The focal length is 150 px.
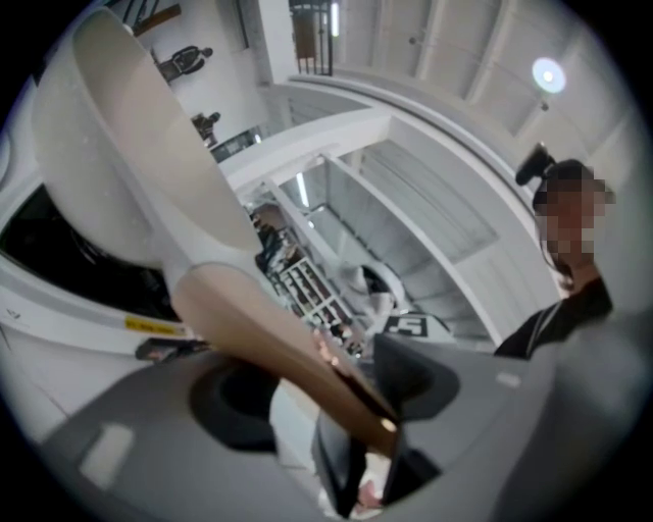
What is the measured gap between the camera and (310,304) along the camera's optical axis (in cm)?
532.1

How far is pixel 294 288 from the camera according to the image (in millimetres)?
5423

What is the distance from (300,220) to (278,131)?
12.230 feet

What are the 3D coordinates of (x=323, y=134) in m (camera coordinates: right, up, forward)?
(-0.025, 0.828, 0.829)

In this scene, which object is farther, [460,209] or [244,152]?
[460,209]

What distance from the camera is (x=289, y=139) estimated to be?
79.6cm

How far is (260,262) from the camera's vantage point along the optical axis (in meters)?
1.138

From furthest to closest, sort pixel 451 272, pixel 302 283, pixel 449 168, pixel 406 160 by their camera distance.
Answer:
pixel 302 283, pixel 406 160, pixel 449 168, pixel 451 272

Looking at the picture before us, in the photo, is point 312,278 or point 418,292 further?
point 312,278

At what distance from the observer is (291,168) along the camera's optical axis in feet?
2.994

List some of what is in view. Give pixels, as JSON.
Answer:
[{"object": "handle", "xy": [277, 336]}, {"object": "stove", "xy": [60, 254]}, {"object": "pan", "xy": [132, 154]}]

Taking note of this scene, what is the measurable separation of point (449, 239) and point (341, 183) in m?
1.530

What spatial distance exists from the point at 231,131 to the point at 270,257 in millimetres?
3890

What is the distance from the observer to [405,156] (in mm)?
1405

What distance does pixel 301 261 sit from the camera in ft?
18.677

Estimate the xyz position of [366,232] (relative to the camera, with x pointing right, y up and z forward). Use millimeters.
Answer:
(294, 213, 1130)

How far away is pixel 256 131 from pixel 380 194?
5.013 meters

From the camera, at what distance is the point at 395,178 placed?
1729 millimetres
